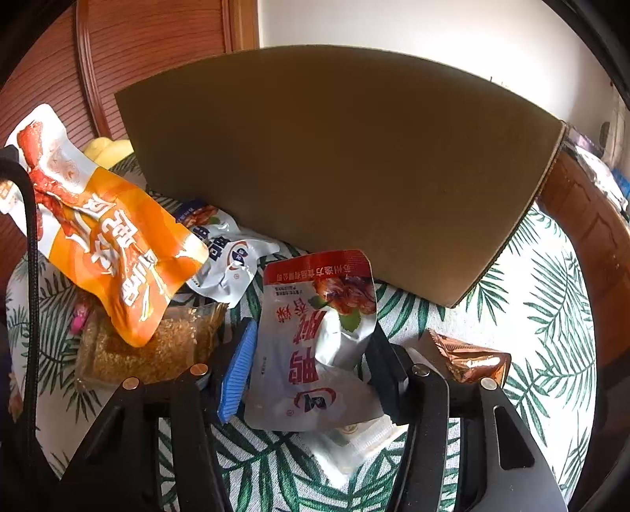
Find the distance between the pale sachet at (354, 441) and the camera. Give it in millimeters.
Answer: 87mm
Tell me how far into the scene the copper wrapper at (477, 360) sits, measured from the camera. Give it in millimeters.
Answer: 91mm
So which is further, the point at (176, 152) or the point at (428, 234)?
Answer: the point at (176, 152)
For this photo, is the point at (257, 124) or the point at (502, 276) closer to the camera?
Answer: the point at (257, 124)
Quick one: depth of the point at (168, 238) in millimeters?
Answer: 97mm
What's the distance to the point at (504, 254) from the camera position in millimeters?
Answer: 158mm
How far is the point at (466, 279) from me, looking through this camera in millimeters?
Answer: 106mm
